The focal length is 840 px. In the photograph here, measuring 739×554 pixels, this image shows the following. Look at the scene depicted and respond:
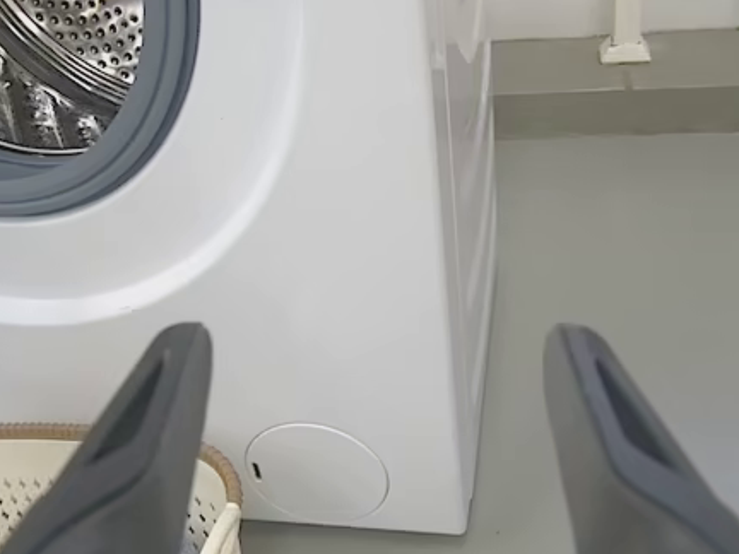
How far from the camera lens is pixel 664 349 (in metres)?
0.798

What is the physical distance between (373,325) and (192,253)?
0.123 meters

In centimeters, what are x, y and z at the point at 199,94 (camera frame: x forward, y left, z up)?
(47.7, 9.7, 10.4)

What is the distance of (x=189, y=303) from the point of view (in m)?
0.539

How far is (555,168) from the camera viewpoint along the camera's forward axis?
111.6 centimetres

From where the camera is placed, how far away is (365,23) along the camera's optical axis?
416mm

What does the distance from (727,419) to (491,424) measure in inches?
7.61

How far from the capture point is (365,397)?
56.3cm

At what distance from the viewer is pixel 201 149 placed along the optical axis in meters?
0.497

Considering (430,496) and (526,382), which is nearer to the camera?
(430,496)

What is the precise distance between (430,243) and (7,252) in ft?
0.966

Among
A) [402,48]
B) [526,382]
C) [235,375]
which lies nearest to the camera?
[402,48]

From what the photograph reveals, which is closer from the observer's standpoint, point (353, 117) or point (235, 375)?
point (353, 117)

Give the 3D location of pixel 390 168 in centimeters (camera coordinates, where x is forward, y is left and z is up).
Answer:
(46.1, -1.2, 6.0)

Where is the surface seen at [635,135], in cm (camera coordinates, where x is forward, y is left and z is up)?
(116.8, -36.6, 19.5)

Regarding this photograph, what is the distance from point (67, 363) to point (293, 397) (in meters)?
0.163

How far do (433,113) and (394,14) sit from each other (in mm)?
57

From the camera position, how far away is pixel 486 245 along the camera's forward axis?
77.9 cm

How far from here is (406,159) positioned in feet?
1.494

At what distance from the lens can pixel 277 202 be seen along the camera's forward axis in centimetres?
48.7

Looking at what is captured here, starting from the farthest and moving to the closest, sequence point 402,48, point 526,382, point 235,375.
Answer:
point 526,382 > point 235,375 > point 402,48

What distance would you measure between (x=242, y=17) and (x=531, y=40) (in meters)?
0.954
